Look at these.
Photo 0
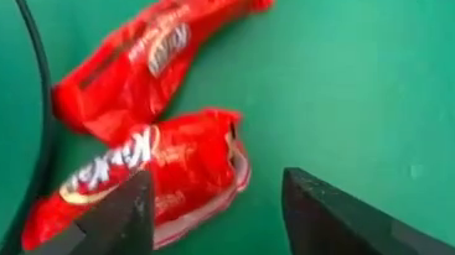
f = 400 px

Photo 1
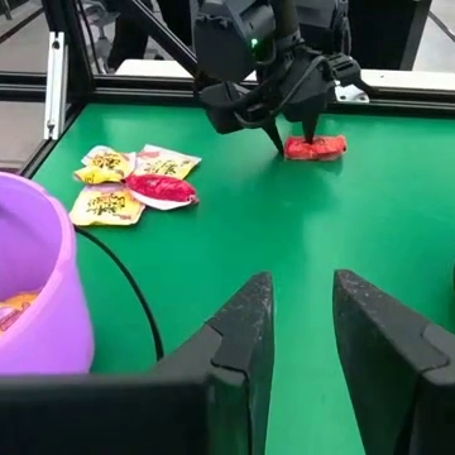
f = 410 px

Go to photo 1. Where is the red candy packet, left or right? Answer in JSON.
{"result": "right"}

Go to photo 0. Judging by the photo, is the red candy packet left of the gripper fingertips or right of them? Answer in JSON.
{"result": "left"}

